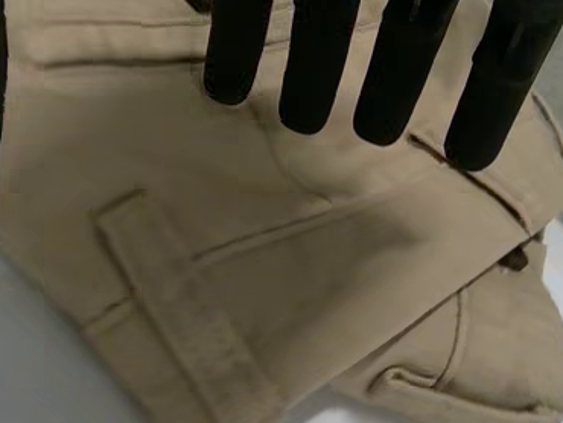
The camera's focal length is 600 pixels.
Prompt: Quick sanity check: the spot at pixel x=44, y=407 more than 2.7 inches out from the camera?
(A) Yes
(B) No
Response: A

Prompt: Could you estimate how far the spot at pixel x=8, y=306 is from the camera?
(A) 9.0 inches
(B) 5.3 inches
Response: B

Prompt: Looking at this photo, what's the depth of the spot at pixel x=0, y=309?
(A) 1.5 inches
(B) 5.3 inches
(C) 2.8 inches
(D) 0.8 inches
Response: B

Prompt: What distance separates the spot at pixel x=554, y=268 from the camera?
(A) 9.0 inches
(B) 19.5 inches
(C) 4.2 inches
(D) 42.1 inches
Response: B

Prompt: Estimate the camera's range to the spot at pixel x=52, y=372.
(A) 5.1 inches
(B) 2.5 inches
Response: A

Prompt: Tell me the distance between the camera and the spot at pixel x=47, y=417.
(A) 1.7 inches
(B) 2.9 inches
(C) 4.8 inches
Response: C

